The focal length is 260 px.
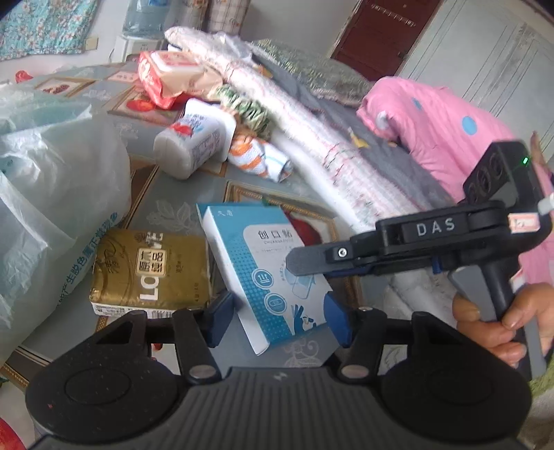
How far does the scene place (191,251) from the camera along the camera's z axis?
15.5 centimetres

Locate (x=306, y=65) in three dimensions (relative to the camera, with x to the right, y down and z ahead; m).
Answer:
(0.069, -0.415, 0.538)

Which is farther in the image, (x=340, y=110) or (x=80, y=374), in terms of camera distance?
(x=340, y=110)

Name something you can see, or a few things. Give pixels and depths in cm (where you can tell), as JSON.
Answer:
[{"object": "gold pack", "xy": [149, 273], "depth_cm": 13.6}, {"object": "counter", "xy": [180, 204], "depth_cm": 21.1}, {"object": "blue box", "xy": [267, 273]}]

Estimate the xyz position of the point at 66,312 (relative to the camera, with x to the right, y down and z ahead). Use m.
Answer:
(-0.133, 0.047, 0.118)

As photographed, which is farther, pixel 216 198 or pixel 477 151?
pixel 477 151

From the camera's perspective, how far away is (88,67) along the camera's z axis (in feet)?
1.099

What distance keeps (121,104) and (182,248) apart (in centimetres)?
28.4

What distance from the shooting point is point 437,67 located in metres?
1.672

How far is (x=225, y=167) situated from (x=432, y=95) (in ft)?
2.063

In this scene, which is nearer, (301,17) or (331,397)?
(331,397)

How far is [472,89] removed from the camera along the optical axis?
1.527 m

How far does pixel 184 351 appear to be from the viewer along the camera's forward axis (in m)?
0.068

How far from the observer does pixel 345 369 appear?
6.1 centimetres

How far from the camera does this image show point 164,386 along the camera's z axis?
0.171 ft

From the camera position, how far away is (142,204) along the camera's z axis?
19.3cm

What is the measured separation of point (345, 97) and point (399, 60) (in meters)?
2.075

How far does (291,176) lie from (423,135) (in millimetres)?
417
